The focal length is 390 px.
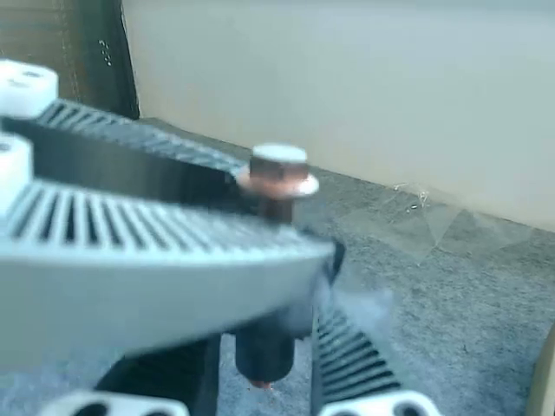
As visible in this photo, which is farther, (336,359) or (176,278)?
(336,359)

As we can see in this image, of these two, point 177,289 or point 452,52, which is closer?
point 177,289

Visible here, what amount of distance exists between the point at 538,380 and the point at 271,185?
0.220 metres

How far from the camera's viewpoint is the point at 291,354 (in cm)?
12.4

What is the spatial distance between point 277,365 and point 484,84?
0.390 m

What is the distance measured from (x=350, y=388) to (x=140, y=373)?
0.043 meters

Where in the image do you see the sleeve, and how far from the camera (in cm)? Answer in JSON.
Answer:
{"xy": [264, 342], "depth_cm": 11.6}

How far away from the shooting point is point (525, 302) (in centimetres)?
31.6

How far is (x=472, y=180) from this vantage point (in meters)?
0.447

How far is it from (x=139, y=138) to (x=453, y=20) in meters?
0.394

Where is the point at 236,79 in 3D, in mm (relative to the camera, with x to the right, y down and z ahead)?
(-78, -195, 593)

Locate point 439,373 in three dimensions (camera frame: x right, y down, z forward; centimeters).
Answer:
(9.9, 10.8, 25.7)

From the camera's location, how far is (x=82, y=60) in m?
0.682

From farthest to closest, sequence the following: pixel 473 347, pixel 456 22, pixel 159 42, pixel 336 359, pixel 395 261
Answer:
pixel 159 42 → pixel 456 22 → pixel 395 261 → pixel 473 347 → pixel 336 359

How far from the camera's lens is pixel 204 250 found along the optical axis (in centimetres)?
7.2

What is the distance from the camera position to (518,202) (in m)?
0.428

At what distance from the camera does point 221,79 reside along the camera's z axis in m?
0.610

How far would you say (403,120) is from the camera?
46.6cm
